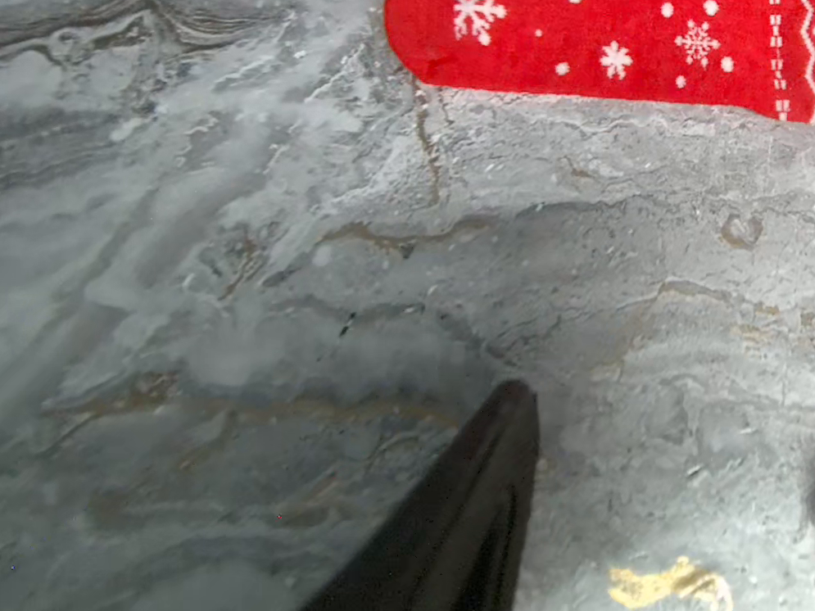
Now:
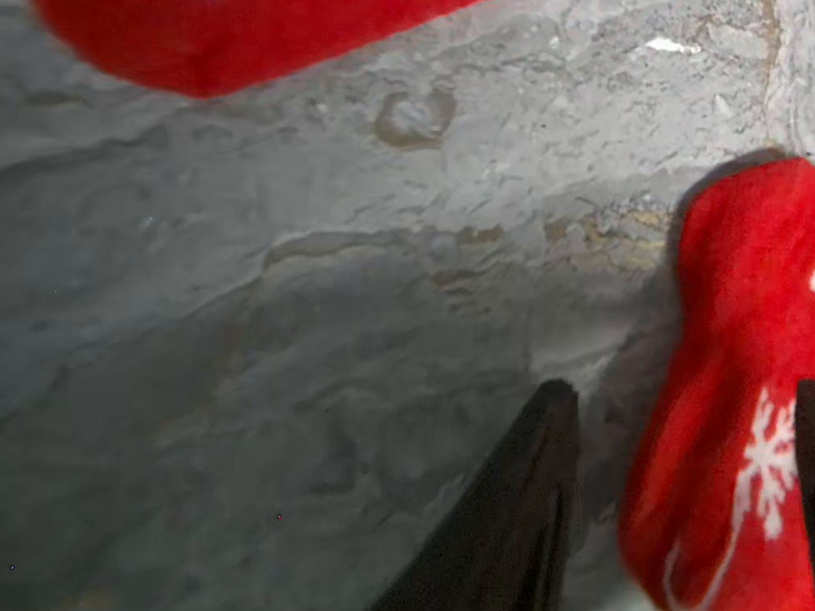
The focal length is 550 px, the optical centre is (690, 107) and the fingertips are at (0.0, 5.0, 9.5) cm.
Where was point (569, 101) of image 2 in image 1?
out of view
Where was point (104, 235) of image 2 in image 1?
[591, 250]
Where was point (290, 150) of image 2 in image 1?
[680, 230]
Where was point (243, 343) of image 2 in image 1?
[642, 332]
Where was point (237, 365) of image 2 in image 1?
[637, 345]
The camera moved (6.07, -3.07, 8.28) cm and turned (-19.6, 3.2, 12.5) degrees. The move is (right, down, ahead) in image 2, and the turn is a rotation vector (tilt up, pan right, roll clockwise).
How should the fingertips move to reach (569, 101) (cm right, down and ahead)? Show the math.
Same point in image 1: out of view, so can't triangulate
Estimated depth ~ 11.3 cm
Right of the camera = (x - centre x) * depth / focal length = (569 - 690) * 11.3 / 550 = -2.5 cm
Down from the camera = (y - centre y) * depth / focal length = (101 - 107) * 11.3 / 550 = -0.1 cm
From the fingertips = (right, down, depth) - fingertips = (-2.5, -0.1, 11.3) - (0.0, 5.0, 9.5) = (-2.5, -5.1, 1.8) cm
Between the fingers? no
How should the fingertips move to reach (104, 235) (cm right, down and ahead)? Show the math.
Same point in image 1: (591, 250)
Lens distortion: small
Corrected for the turn = (591, 250) rotated by (19.6, -3.2, -12.5) degrees = (575, 81)
Parallax in x = 575 - 104 = 471 px
Pixels from centre = 575 - 690 = -115 px
Depth = (focal length * move right - pixels from centre * move ahead) / parallax = (550 * 6.07 - (-115) * 8.28) / 471 = (3338.5 - (-952.2)) / 471 = 4290.7 / 471 = 9.1 cm
Right of the camera = (x - centre x) * depth / focal length = (104 - 690) * 9.1 / 550 = -9.7 cm
Down from the camera = (y - centre y) * depth / focal length = (235 - 107) * 9.1 / 550 = 2.1 cm
From the fingertips = (right, down, depth) - fingertips = (-9.7, 2.1, 9.1) - (0.0, 5.0, 9.5) = (-9.7, -2.9, -0.4) cm
Between the fingers? no
